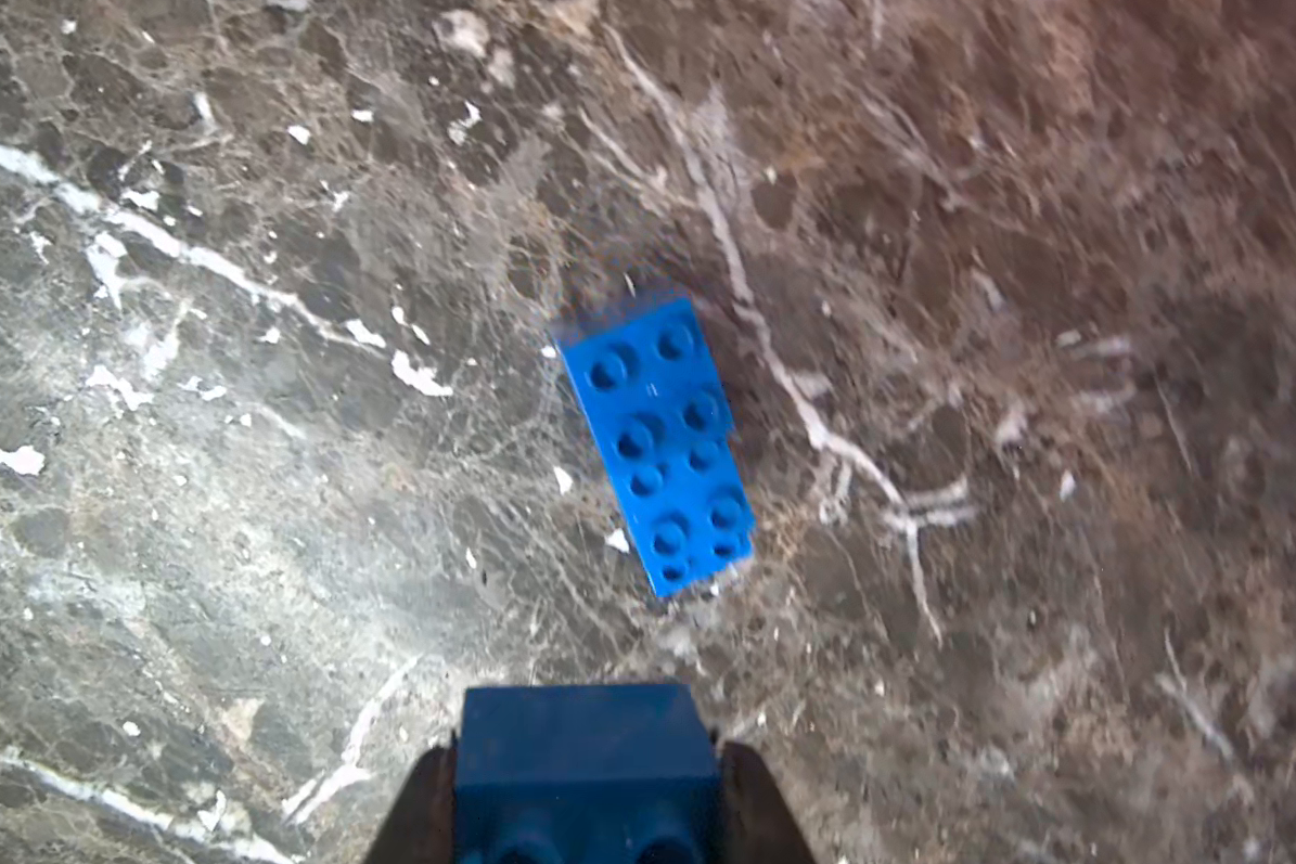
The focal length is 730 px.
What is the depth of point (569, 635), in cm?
25.5
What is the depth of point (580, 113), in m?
0.233
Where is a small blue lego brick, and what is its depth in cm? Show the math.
Location: (648, 388)
Edge pixels: (607, 472), (733, 424)
Size in pixels = √((733 - 607)² + (472 - 424)²) = 135 px
Physical size ≈ 3.1 cm
Distance = focal length × physical size / size in pixels = 730 × 3.1 / 135 = 16.8 cm
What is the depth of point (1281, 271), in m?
0.261
